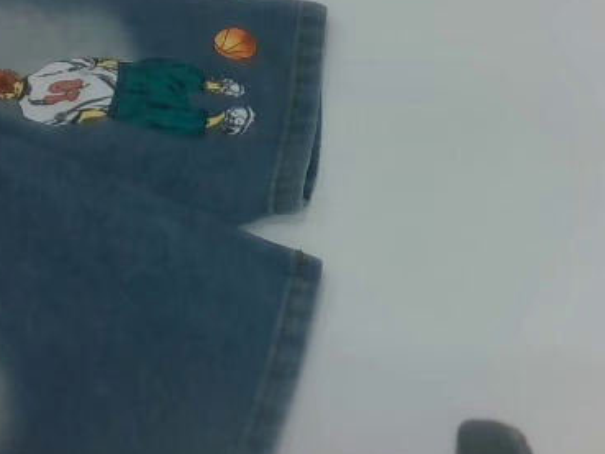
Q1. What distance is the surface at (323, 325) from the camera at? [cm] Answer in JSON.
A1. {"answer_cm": 52.4}

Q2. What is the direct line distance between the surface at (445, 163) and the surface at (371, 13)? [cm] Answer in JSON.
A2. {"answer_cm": 14.4}

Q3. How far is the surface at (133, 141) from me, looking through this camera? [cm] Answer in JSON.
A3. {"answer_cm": 59.9}

